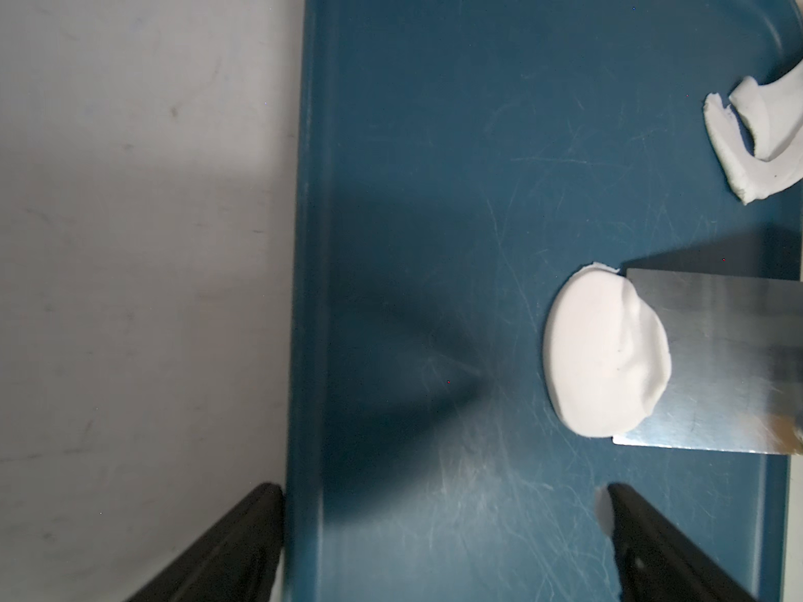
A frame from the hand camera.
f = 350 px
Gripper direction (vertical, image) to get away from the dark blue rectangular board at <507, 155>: down.
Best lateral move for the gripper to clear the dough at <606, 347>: left.
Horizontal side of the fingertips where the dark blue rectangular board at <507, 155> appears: right
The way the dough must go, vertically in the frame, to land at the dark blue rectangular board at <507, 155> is up.
